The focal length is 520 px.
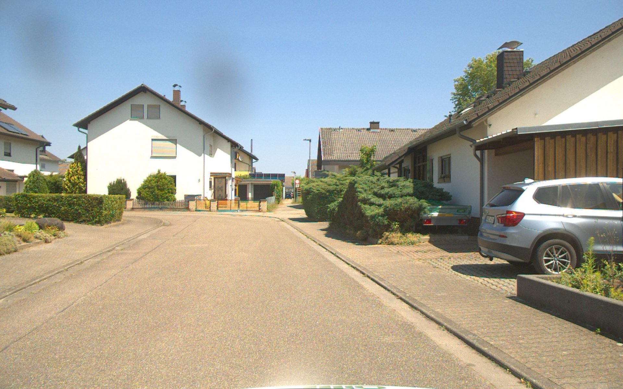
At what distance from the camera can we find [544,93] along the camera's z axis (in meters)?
15.5

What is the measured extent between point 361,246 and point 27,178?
43.6 metres

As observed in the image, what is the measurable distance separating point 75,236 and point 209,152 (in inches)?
1112

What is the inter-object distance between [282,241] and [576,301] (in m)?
10.7

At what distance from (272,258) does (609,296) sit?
24.3 feet

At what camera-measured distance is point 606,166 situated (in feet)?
40.1

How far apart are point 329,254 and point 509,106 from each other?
705cm

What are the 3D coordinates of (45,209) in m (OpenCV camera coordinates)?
(-10.91, 0.70, 21.09)

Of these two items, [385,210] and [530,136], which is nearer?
[530,136]

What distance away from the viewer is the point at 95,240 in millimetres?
16504

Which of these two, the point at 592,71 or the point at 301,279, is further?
the point at 592,71

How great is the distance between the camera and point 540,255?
9.00 meters

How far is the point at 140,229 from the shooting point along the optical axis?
21.9 meters

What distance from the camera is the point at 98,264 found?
11.5m

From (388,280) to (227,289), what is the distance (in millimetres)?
2869

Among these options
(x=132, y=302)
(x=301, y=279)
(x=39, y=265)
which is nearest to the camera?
(x=132, y=302)

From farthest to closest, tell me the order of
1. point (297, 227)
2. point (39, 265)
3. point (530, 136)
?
point (297, 227), point (530, 136), point (39, 265)

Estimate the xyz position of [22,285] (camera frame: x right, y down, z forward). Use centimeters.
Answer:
(-499, 152, 889)

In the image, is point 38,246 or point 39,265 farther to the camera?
point 38,246

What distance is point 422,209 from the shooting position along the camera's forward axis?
15.3 meters

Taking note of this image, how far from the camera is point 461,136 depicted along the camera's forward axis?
18.0m

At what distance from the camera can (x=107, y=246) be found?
49.9ft

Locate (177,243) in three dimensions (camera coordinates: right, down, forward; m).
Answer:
(-4.19, 1.50, 15.72)
